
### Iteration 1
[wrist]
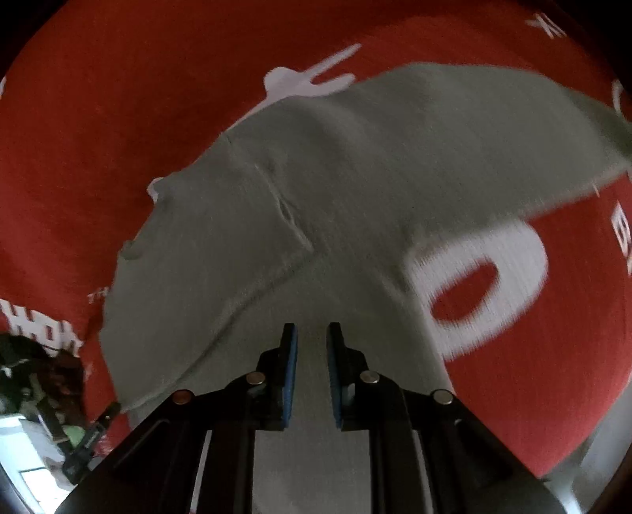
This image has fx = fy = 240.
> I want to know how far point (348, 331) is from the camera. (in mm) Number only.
139
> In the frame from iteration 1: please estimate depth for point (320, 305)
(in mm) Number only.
148

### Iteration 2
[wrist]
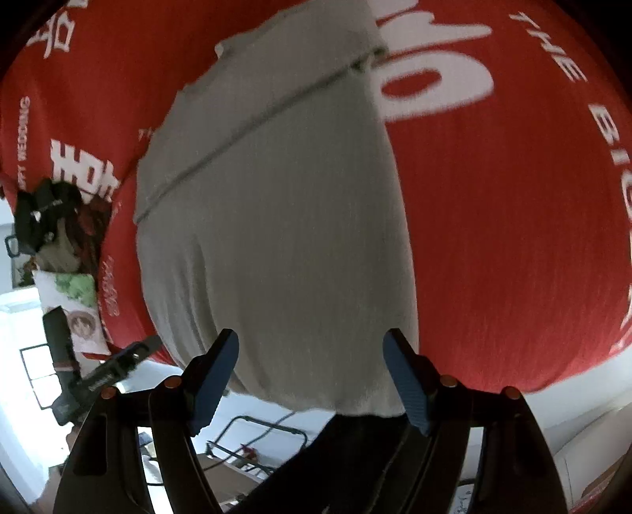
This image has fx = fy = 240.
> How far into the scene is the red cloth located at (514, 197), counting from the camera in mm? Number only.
101
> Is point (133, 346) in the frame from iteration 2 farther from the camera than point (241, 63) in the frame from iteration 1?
Yep.
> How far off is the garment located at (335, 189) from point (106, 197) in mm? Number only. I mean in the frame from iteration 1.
278

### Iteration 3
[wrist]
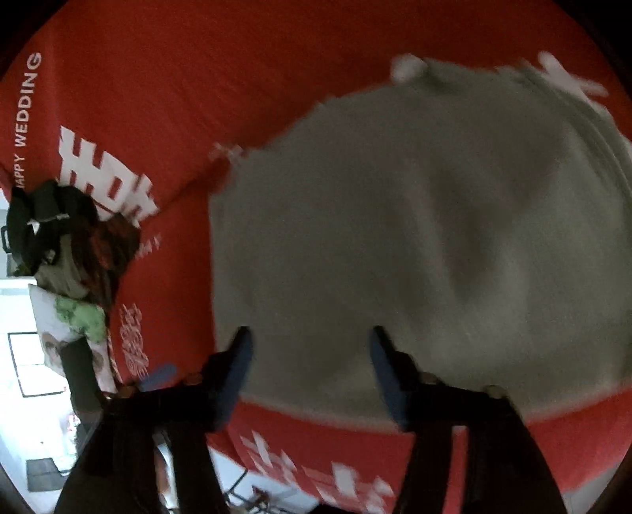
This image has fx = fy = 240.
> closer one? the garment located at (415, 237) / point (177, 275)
garment located at (415, 237)
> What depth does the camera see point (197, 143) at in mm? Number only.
234
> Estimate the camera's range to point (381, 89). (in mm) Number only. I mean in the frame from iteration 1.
151
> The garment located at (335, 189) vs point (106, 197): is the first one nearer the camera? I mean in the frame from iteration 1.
Yep.
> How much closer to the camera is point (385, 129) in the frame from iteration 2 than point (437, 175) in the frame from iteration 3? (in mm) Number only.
26
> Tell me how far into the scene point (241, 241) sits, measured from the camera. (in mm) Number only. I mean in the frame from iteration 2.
195
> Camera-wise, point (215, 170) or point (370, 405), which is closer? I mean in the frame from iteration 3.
point (370, 405)
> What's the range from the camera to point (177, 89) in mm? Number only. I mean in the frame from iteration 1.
164
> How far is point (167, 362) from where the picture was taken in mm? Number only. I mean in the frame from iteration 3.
347
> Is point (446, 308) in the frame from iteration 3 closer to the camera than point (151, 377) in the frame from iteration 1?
Yep.
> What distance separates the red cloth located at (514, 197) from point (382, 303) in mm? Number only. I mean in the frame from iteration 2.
106
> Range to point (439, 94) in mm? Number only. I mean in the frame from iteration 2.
109
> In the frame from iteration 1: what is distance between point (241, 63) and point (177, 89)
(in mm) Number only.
68
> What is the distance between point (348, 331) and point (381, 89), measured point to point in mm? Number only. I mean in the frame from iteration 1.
182
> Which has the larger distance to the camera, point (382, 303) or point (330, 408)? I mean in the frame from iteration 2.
point (330, 408)
